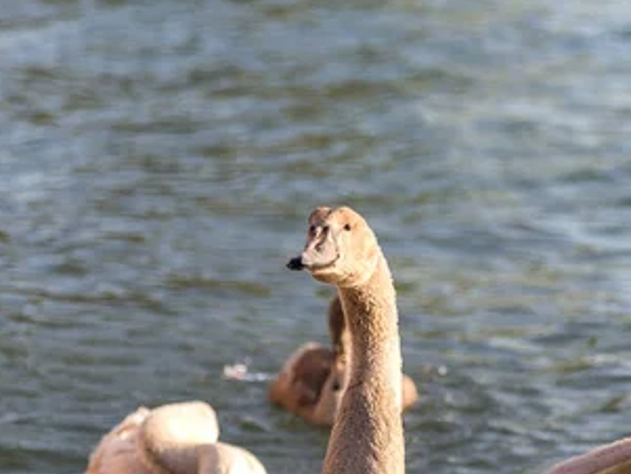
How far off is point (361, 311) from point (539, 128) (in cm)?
1574

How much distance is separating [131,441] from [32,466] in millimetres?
789

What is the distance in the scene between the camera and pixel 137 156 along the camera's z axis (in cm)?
1950

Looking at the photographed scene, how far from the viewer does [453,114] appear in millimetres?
22078

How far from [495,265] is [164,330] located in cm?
326

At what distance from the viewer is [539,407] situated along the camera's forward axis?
11.5 metres

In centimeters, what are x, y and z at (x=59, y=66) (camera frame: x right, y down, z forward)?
(-356, -238, 2619)

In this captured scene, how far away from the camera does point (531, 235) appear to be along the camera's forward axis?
16.1 meters

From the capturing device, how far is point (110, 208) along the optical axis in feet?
55.5

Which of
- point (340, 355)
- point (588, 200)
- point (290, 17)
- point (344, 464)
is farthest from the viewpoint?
point (290, 17)

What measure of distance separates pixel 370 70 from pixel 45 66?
15.0ft

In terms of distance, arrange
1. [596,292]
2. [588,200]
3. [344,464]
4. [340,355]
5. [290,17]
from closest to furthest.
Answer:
[344,464] → [340,355] → [596,292] → [588,200] → [290,17]

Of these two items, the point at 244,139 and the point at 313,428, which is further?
the point at 244,139

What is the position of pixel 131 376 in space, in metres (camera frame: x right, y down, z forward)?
(-1.19, 0.90, 12.07)

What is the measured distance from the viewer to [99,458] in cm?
996

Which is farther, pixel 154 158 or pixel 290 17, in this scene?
pixel 290 17

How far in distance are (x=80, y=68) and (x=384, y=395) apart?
68.2 ft

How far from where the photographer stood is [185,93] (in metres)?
23.8

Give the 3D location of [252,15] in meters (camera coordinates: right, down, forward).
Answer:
(-1.07, -3.76, 31.87)

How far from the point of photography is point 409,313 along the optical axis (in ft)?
44.7

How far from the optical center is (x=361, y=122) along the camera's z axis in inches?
844

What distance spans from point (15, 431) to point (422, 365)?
2795mm

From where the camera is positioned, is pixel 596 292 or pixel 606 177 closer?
pixel 596 292
